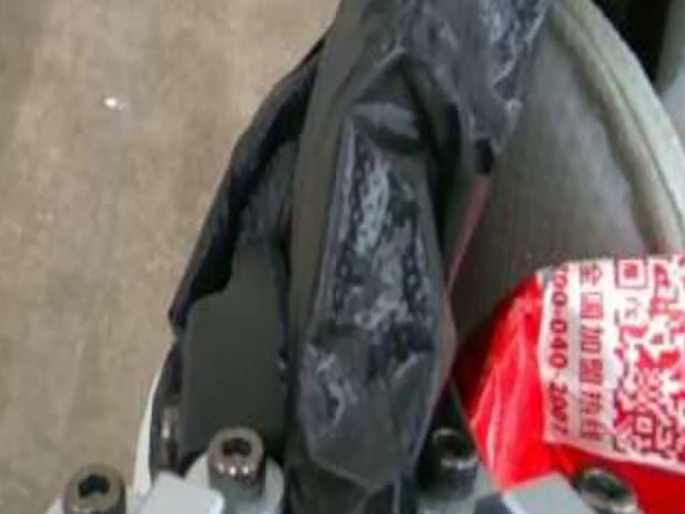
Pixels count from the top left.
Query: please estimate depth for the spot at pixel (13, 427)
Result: 0.529 m
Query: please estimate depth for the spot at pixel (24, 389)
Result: 0.547 m
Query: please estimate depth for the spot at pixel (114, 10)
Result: 0.783 m
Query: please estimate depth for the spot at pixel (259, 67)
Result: 0.826 m
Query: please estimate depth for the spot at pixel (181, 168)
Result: 0.717 m
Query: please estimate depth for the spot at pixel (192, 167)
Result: 0.724 m
